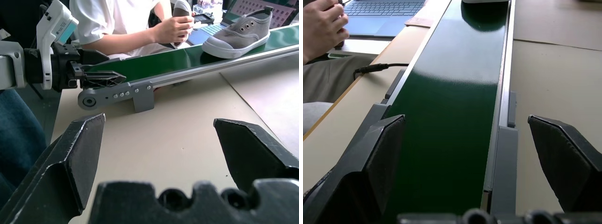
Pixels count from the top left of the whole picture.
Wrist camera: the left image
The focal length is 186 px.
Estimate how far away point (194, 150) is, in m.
0.276
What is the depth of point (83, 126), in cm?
7.4
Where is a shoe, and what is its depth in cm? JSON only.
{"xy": [238, 33], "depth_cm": 32.9}
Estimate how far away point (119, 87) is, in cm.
29.3
